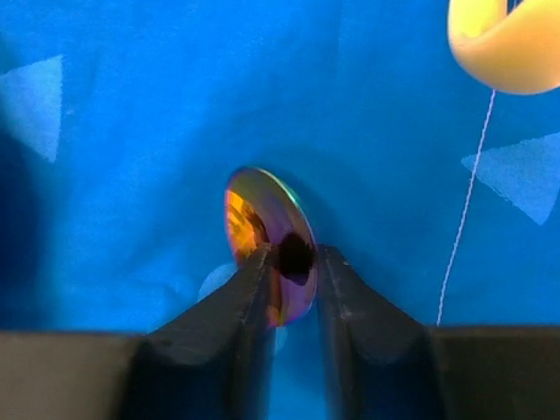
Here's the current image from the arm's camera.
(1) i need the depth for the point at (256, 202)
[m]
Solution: 0.143m, roughly.
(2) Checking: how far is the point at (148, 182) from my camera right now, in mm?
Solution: 147mm, roughly.
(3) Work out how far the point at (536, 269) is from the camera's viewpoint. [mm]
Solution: The depth is 157mm.
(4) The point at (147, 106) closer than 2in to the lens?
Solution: nope
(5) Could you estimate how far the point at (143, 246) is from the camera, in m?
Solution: That's 0.153m.
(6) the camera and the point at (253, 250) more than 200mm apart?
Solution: nope
